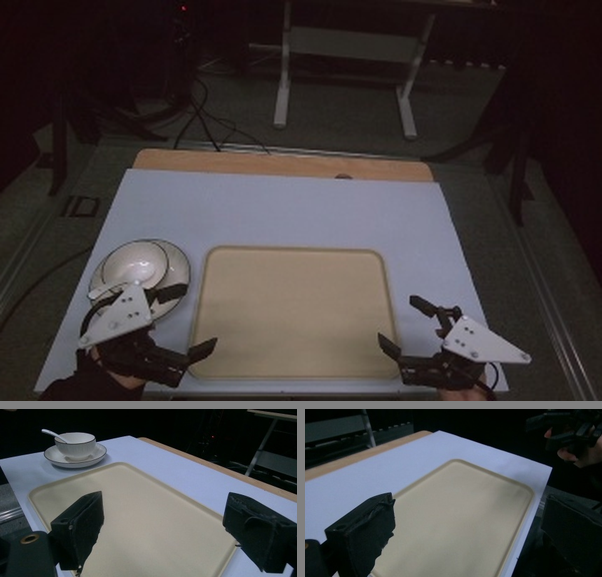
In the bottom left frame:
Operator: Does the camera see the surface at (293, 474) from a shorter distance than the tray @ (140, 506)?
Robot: No.
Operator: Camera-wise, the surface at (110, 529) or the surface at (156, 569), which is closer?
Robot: surface at (156, 569)
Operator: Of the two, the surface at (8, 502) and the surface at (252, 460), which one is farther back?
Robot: surface at (252, 460)
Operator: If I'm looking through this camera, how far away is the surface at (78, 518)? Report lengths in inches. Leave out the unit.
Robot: 2.7
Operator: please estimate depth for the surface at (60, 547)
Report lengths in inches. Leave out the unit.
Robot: 2.6
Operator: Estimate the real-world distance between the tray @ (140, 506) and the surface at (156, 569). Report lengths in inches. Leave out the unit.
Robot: 5.4
